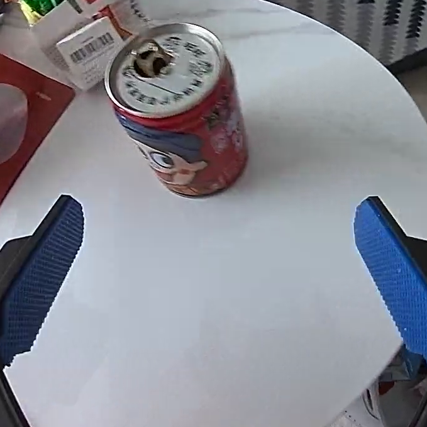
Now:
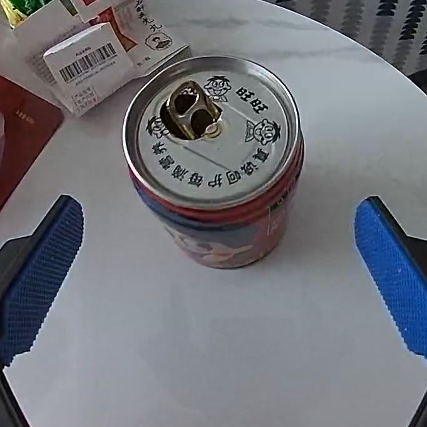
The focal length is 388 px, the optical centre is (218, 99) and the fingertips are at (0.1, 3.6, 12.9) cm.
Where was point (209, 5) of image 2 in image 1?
[191, 0]
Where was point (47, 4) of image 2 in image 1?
[58, 6]
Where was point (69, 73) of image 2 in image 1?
[77, 57]
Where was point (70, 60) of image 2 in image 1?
[78, 47]
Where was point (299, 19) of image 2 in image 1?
[269, 6]
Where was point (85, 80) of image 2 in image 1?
[90, 61]
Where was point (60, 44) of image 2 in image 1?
[69, 36]
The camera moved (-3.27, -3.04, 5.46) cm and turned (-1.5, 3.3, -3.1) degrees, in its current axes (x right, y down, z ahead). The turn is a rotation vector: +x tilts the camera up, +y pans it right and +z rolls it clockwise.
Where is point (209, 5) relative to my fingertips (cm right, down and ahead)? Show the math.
Match in image 1: (191, 0)
Lens distortion: small
With the camera's turn undone = (191, 0) rotated by (1.5, -3.3, 3.1) degrees = (174, -13)
Shift in x = 174 - 209 = -35 px
Pixels from centre = 174 - 218 = -44 px
Depth = (focal length × move right - pixels from centre × move ahead) / shift = (388 × (-3.27) - (-44) × 5.46) / (-35) = (-1268.76 - (-240.24)) / (-35) = -1028.52 / (-35) = 29.4 cm
Right of the camera ≈ -0.7 cm
Down from the camera ≈ -7.3 cm
From the fingertips = (right, down, depth) - fingertips = (-0.7, -7.3, 29.4) - (0.1, 3.6, 12.9) = (-0.8, -10.9, 16.5) cm
Between the fingers? no
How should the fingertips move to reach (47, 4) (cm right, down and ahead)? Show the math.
Match in image 1: (58, 6)
Lens distortion: too large to triangulate
Estimated depth ≈ 22.8 cm
Right of the camera ≈ -11.0 cm
Down from the camera ≈ -6.1 cm
From the fingertips = (right, down, depth) - fingertips = (-11.0, -6.1, 22.8) - (0.1, 3.6, 12.9) = (-11.1, -9.7, 9.9) cm
Between the fingers? no
